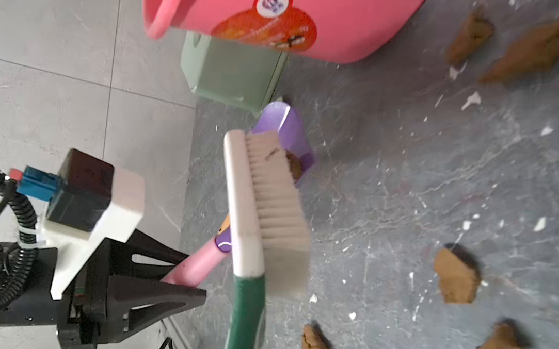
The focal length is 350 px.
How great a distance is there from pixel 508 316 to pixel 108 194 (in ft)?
0.74

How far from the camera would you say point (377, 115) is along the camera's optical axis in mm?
306

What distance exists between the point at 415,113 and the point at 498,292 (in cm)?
12.6

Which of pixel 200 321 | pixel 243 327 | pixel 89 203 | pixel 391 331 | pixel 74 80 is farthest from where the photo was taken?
pixel 74 80

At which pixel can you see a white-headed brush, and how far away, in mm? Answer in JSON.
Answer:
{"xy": [268, 206], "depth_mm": 130}

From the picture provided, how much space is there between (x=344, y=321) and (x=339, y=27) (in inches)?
8.59

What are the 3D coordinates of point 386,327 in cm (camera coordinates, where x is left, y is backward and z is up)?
(-7.9, -26.0, -10.8)

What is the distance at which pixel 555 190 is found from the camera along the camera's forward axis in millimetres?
195

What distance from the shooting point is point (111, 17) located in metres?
0.73

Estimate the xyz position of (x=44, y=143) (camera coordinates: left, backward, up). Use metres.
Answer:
(0.479, -0.661, 0.058)

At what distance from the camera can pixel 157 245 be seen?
26.2 centimetres

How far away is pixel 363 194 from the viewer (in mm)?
304

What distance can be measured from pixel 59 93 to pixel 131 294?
61.8cm

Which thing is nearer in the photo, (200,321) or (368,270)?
(368,270)

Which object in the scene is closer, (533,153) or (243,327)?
(243,327)

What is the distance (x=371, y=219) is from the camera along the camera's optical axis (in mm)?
291

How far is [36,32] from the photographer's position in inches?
26.05

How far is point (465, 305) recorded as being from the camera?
0.714 feet
